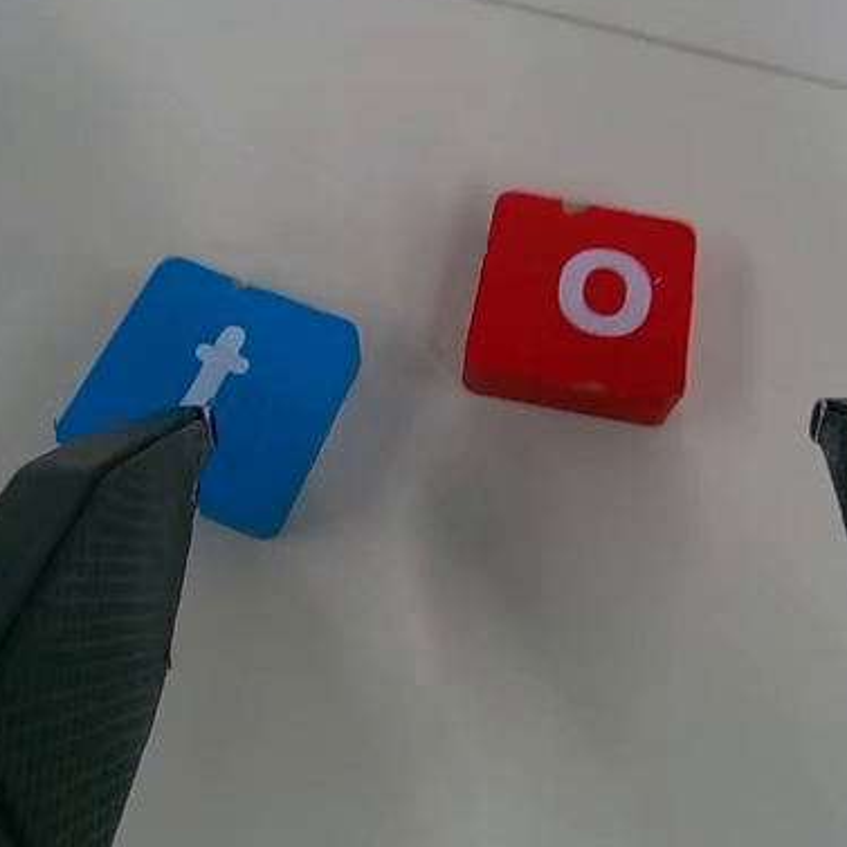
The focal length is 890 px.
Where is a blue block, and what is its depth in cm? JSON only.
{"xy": [275, 362], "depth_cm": 13.4}
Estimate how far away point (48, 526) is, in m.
0.067
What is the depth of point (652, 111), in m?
0.177
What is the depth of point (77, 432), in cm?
12.8
